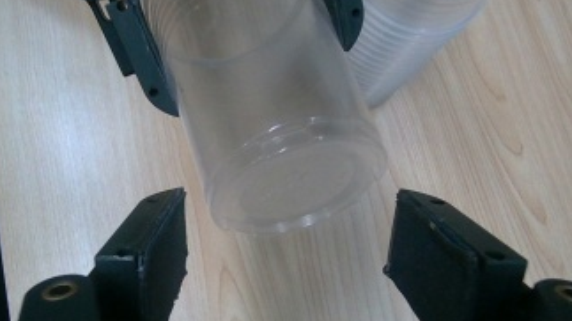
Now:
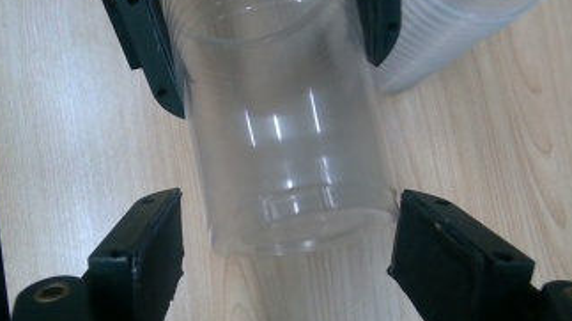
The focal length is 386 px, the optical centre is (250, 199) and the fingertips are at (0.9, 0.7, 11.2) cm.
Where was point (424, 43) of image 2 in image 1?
[387, 59]
